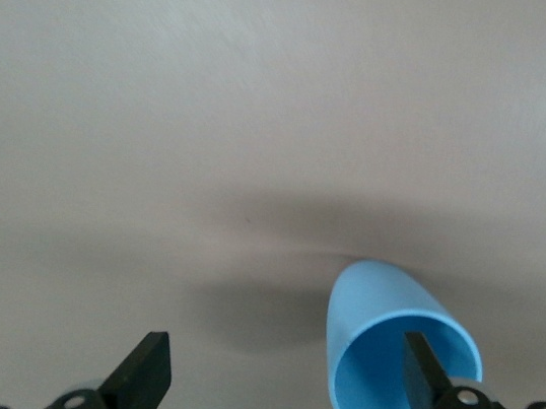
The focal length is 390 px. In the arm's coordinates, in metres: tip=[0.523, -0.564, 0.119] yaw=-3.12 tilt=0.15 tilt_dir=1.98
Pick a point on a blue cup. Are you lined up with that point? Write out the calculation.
Blue cup: at (377, 303)
Where the gripper would land: (287, 238)
Error right in the picture ~ 0.047 m
Error up in the picture ~ -0.007 m
Picture right, in the arm's axes = (cos(yaw), sin(yaw)) = (cos(-3.12), sin(-3.12)) = (-1.000, -0.022)
Picture up, in the arm's axes = (-sin(yaw), cos(yaw)) = (0.022, -1.000)
Move = error right * picture right + error up * picture up = 0.047 * (-1.000, -0.022) + (-0.007) * (0.022, -1.000) = (-0.047, 0.006) m
Goal = tip + move = (0.523, -0.564) + (-0.047, 0.006) = (0.476, -0.558) m
Length of the move = sqrt((-0.047)**2 + 0.006**2) = 0.047 m
Lined up (within 0.02 m)? 0.047 >= 0.02, so no
